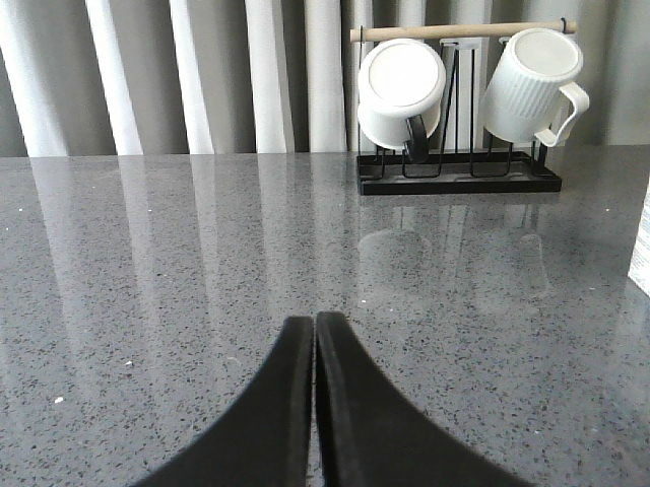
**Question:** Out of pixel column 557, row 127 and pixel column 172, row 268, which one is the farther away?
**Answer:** Measured from the camera, the farther of pixel column 557, row 127 and pixel column 172, row 268 is pixel column 557, row 127.

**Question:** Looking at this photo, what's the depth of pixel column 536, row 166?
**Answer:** From the viewpoint of this photo, pixel column 536, row 166 is 607 millimetres away.

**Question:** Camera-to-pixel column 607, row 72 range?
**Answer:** In camera coordinates, pixel column 607, row 72 has a depth of 728 millimetres.

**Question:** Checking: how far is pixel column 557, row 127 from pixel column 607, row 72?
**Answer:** In the real scene, pixel column 557, row 127 and pixel column 607, row 72 are separated by 268 millimetres, point to point.

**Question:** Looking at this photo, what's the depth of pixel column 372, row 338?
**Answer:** Seen from the camera, pixel column 372, row 338 lies at a depth of 317 millimetres.

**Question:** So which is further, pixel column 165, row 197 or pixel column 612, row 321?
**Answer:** Looking at pixel column 165, row 197 and pixel column 612, row 321, the one further back is pixel column 165, row 197.

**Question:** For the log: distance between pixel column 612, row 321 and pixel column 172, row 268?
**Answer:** As the crow flies, pixel column 612, row 321 to pixel column 172, row 268 is 330 millimetres.

